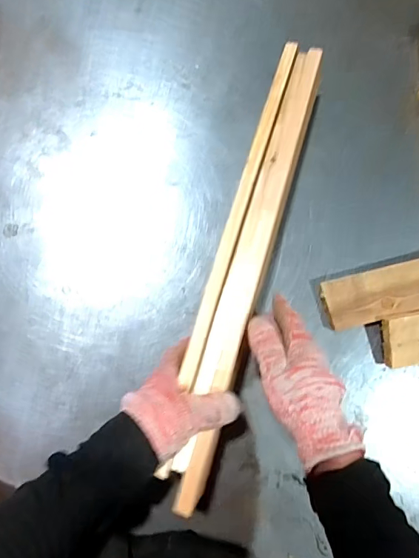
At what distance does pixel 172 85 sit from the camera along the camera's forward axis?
1.720ft

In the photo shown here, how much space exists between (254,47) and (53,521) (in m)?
0.55

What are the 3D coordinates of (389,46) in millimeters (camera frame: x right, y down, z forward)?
(236, -304, 550)

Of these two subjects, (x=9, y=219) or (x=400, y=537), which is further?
(x=9, y=219)

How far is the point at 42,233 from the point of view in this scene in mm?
498

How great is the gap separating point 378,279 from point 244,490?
0.960ft

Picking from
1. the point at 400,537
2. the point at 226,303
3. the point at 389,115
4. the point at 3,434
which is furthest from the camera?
the point at 389,115

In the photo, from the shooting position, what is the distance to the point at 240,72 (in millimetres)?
530

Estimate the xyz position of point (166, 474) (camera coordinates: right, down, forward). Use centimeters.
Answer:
(-3.9, 17.7, 38.1)

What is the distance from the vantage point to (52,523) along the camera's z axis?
0.31 metres

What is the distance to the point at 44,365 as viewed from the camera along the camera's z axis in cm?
47.8

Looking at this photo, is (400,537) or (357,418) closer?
(400,537)

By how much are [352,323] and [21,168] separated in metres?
0.44

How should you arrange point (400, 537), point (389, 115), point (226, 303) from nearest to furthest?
point (400, 537) → point (226, 303) → point (389, 115)

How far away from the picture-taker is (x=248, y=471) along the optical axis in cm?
48.5

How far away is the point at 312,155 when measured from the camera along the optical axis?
53.4 cm

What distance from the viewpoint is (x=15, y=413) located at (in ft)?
1.53

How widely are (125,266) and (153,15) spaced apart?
0.32 m

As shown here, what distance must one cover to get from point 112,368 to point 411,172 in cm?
45.1

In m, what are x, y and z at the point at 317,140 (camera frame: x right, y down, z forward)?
(0.138, -0.177, 0.536)

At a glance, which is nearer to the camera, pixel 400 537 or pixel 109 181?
pixel 400 537

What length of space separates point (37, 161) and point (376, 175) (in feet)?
1.39

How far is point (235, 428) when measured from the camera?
1.590 ft
